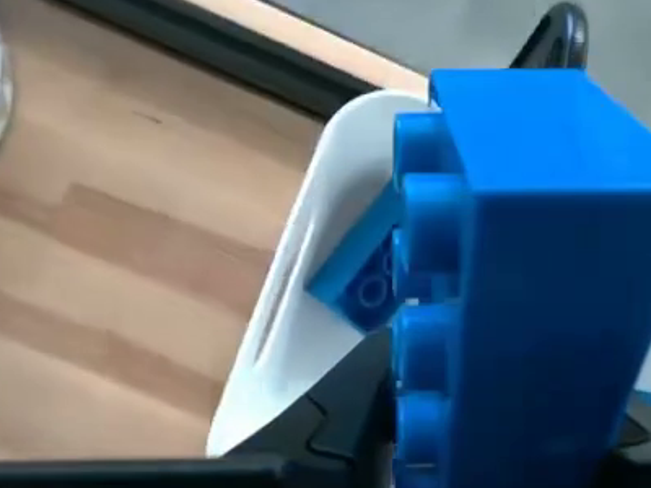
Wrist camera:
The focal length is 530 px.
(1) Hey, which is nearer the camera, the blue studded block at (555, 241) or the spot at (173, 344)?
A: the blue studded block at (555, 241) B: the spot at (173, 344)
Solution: A
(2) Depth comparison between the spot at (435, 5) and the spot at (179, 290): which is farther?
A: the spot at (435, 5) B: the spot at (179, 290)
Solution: A
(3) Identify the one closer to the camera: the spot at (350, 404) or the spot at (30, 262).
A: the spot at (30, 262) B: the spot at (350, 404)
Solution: B
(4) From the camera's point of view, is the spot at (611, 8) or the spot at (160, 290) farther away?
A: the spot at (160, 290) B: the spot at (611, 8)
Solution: B
